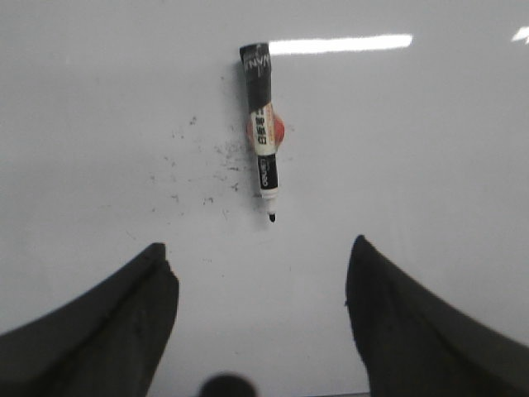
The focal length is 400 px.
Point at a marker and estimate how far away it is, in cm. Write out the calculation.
Location: (254, 54)
Edge pixels: (253, 44), (276, 197)
Size in pixels = √((276 − 253)² + (197 − 44)²) = 155 px
Real size ≈ 11.5 cm
Distance from the camera = focal length × real size / size in pixels = 400 × 11.5 / 155 = 29.7 cm
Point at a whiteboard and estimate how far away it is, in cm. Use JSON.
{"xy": [126, 153], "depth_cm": 32.4}
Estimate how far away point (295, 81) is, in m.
0.316
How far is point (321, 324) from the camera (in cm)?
37.8
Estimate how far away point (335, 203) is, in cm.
34.6
